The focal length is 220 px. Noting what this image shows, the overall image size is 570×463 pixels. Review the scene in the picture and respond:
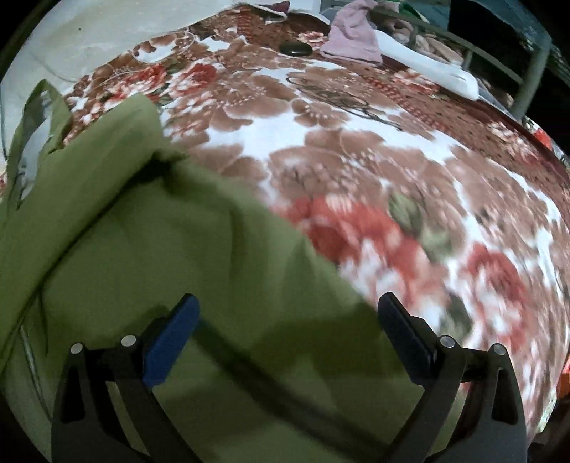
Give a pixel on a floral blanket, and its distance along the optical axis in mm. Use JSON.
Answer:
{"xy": [356, 150], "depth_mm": 216}

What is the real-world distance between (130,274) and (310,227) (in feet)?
0.45

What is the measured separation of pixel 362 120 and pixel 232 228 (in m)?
0.23

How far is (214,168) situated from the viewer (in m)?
0.20

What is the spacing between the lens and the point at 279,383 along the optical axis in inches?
4.03

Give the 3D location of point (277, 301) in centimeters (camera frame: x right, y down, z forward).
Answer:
(-0.7, 3.9, 12.6)

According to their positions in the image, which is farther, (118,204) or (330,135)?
(330,135)

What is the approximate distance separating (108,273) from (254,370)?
0.416ft

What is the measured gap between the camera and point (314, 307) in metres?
0.12

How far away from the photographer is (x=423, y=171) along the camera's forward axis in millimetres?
206

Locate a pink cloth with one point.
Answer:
(353, 36)

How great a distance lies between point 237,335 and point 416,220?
167 millimetres

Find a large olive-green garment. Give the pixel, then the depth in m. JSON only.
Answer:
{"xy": [150, 228], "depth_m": 0.144}

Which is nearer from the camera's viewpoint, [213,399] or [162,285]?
[213,399]

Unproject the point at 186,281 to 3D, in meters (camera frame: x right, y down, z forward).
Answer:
(-0.066, 0.030, 0.129)

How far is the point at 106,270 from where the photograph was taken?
12.4 cm

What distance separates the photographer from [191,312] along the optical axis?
9.5 centimetres

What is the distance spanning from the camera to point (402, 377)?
0.10 metres

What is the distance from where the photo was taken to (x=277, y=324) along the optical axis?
0.12 meters

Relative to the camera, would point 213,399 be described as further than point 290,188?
No
